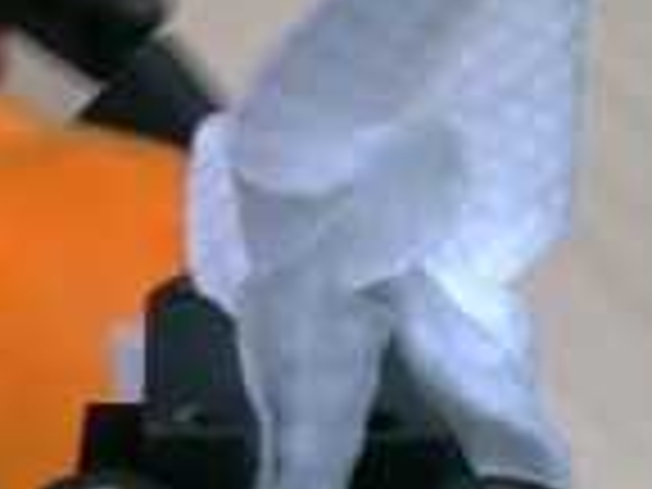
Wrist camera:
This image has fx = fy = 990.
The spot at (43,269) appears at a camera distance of 0.106 m.
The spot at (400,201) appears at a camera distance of 0.097 m.
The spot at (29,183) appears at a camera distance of 0.114 m.
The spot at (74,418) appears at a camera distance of 0.097 m.
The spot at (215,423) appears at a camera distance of 0.075 m.
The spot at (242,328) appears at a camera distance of 0.090 m.
